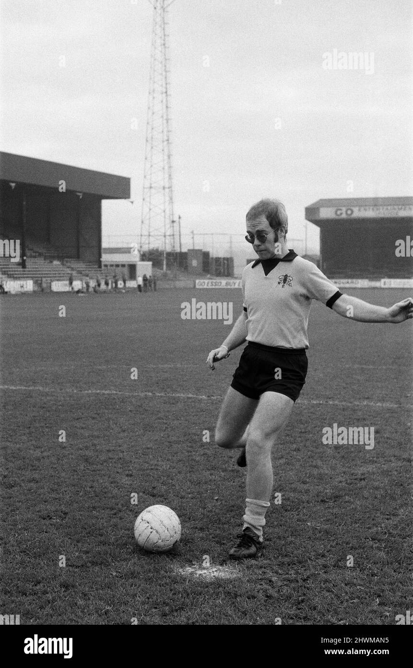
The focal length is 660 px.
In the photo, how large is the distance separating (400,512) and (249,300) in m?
1.83

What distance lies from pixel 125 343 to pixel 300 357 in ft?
35.9

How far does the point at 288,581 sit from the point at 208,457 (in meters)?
2.48

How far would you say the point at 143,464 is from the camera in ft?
18.8

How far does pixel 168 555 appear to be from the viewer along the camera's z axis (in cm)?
391

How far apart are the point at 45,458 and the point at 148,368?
5420mm

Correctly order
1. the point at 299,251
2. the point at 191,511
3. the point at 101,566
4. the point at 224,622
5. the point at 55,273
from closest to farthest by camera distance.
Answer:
the point at 224,622
the point at 101,566
the point at 191,511
the point at 55,273
the point at 299,251

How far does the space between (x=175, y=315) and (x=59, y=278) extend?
23.6 meters

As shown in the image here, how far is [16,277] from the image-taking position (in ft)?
136

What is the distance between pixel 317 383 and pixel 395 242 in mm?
56343

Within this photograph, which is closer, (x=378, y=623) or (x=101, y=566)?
(x=378, y=623)

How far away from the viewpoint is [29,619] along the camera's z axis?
10.4 feet

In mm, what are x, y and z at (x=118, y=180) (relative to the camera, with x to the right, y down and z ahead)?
(-6767, -11777, 50969)

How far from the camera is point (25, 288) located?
39.2m

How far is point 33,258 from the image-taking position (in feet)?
153

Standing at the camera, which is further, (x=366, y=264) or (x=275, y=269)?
(x=366, y=264)

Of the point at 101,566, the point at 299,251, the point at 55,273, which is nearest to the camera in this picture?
the point at 101,566

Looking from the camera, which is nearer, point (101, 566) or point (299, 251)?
point (101, 566)

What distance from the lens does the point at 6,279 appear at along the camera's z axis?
127 ft

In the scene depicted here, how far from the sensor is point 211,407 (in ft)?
26.7

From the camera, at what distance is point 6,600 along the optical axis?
3354 millimetres

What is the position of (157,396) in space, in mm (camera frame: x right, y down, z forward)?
(-660, 830, 8836)

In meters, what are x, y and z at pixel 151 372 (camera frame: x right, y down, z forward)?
(-0.91, 0.63, 10.87)
